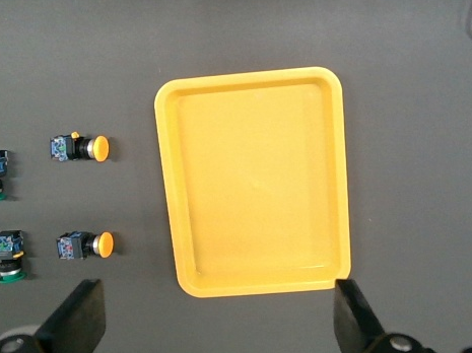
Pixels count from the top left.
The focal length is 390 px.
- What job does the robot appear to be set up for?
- Possibly sorting small parts
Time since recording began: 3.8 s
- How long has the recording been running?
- The recording has been running for 3.8 seconds.
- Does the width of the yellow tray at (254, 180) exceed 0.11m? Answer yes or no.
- yes
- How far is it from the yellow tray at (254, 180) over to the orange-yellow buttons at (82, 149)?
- ~0.260m
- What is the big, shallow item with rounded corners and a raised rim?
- A yellow tray
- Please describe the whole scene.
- A large, empty yellow tray lies on a plain grey surface. To its left are four small dark parts, two with round orange-yellow ends and two with green ends that are near or cut off by the photo's edge. Two black gripper fingers reach in from the bottom.
